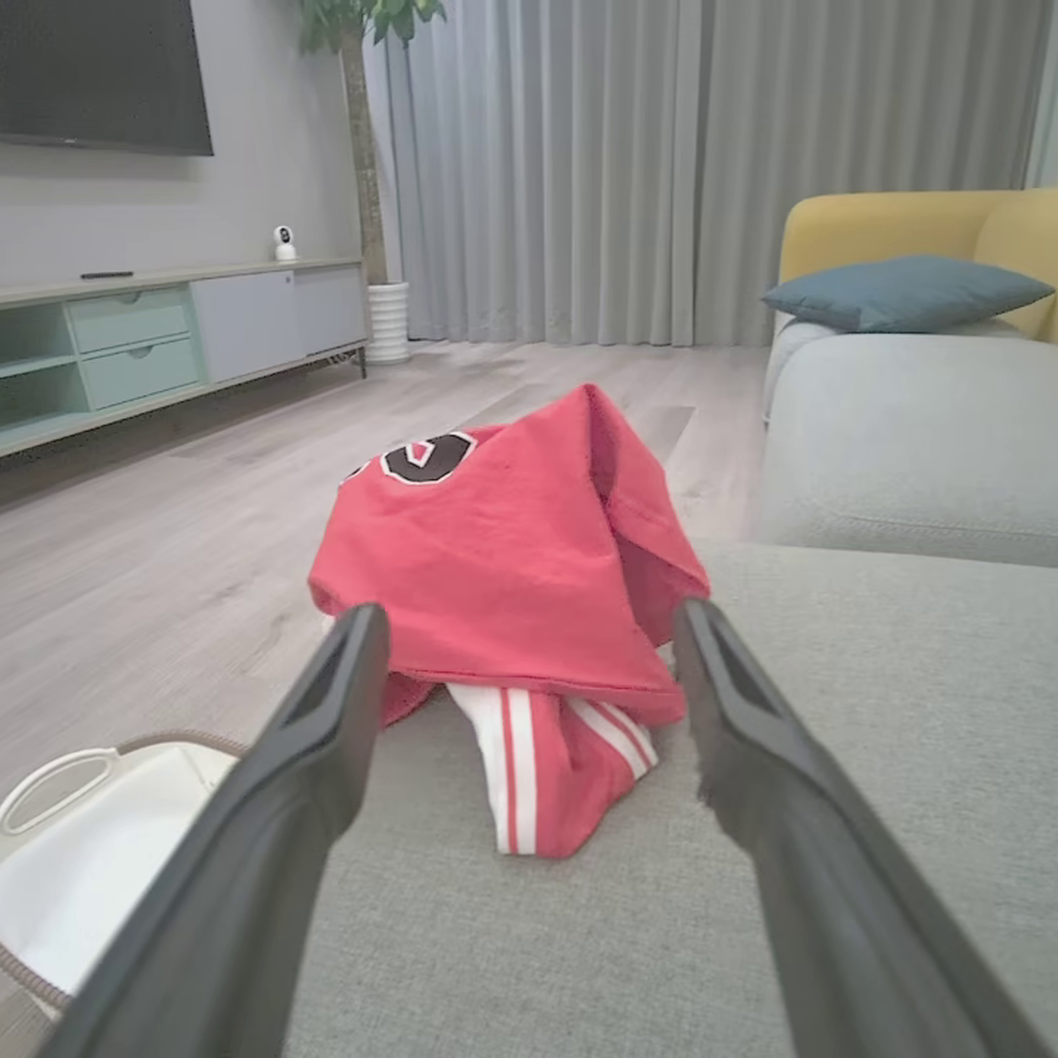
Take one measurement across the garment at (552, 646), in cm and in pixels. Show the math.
True span ≈ 19.3 cm
Edge pixels: (433, 438), (631, 783)
Span in the image = √((631 - 433)² + (783 - 438)²) = 398 px
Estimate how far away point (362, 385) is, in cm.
301.5
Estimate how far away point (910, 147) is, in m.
3.114
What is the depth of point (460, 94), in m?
3.613
